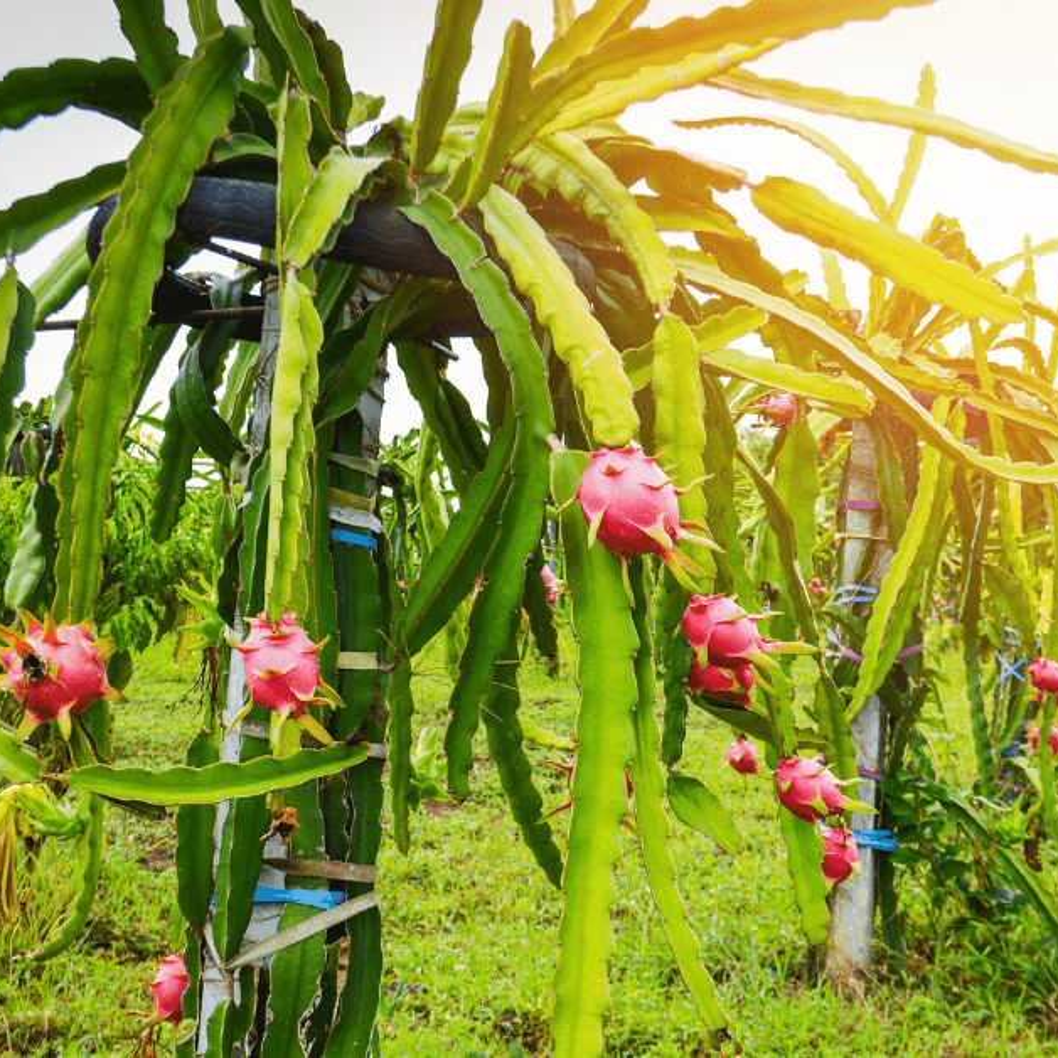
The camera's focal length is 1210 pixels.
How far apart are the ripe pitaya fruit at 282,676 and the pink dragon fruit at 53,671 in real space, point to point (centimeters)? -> 23.0 centimeters
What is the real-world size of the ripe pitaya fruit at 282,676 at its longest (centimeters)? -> 12.0 centimeters
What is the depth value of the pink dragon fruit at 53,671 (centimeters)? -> 114.6 centimeters
